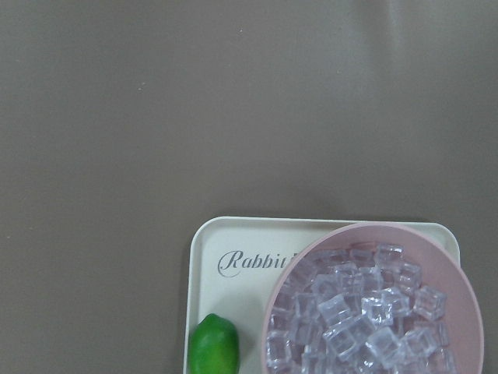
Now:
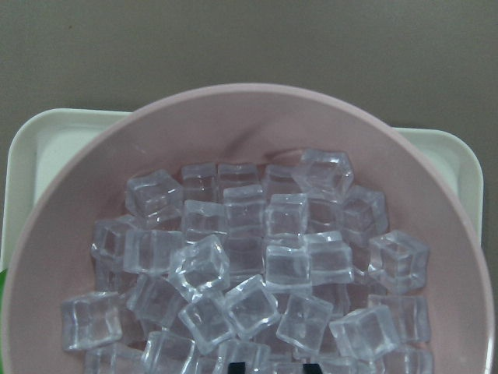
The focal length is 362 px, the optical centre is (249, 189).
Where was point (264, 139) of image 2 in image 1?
[357, 239]
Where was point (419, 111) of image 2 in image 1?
[422, 210]
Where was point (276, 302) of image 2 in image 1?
[373, 329]
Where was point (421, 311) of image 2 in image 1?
[443, 328]
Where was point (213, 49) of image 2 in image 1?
[305, 175]
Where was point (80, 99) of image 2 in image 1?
[227, 207]
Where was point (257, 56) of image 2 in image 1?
[331, 179]
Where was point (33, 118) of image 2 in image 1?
[204, 222]
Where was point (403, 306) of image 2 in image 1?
[435, 326]
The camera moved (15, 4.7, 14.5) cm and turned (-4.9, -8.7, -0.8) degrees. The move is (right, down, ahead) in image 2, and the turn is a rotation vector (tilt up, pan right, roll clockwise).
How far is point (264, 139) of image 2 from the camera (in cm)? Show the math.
In image 1: (357, 239)
Lens distortion: small
Without the rotation = (357, 239) rotated by (4.9, 8.7, 0.8) degrees = (418, 212)
Shift in x = 418 - 264 = 154 px
Pixels from centre = 418 - 249 = 169 px
Depth = (focal length * move right - pixels from centre * move ahead) / shift = (362 * 15 - 169 * 14.5) / 154 = (5430 - 2450.5) / 154 = 2979.5 / 154 = 19.3 cm
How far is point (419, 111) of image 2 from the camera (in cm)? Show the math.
In image 1: (422, 210)
Lens distortion: small
Without the rotation = (422, 210) rotated by (4.9, 8.7, 0.8) degrees = (495, 182)
Shift in x = 495 - 419 = 76 px
Pixels from centre = 495 - 249 = 246 px
Depth = (focal length * move right - pixels from centre * move ahead) / shift = (362 * 15 - 246 * 14.5) / 76 = (5430 - 3567) / 76 = 1863 / 76 = 24.5 cm
